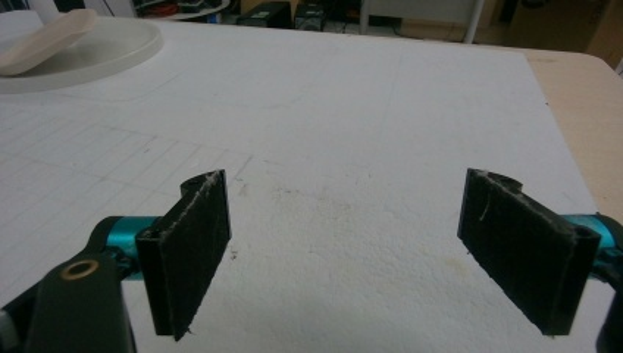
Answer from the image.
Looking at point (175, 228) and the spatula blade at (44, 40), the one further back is the spatula blade at (44, 40).
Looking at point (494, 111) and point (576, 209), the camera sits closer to point (576, 209).
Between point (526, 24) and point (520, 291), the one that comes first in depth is point (520, 291).
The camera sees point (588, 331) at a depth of 4.8in.
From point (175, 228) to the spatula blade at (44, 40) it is 14.0in.
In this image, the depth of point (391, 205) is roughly 6.8in.
